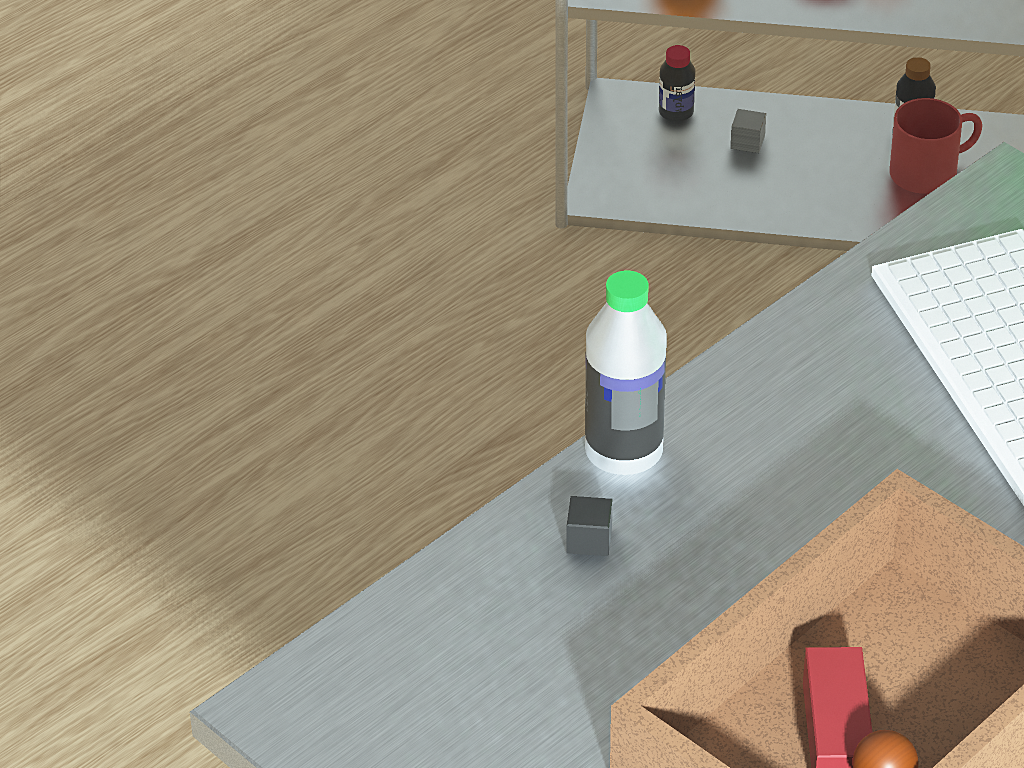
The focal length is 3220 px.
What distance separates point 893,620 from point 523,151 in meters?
1.877

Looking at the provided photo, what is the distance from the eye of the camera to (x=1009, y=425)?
2.385 metres

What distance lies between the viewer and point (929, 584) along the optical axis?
2.289 metres

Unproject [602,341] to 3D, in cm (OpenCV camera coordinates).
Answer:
(6.5, -3.0, 230.0)

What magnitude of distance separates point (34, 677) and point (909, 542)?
141.2 centimetres

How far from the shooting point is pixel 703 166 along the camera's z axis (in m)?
4.017

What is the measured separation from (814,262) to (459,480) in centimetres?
56.3

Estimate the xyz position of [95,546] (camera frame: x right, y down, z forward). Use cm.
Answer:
(-46.2, 18.0, 357.6)

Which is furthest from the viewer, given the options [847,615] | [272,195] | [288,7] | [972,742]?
[288,7]

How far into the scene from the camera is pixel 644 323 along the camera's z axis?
2294mm

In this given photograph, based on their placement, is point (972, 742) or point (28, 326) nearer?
point (972, 742)

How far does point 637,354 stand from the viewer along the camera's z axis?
7.536 ft

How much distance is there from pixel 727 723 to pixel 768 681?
48 millimetres

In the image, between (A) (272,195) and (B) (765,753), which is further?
(A) (272,195)

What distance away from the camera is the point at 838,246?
154.34 inches

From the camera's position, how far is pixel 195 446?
12.102ft

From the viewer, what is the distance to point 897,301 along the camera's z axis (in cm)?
249.2
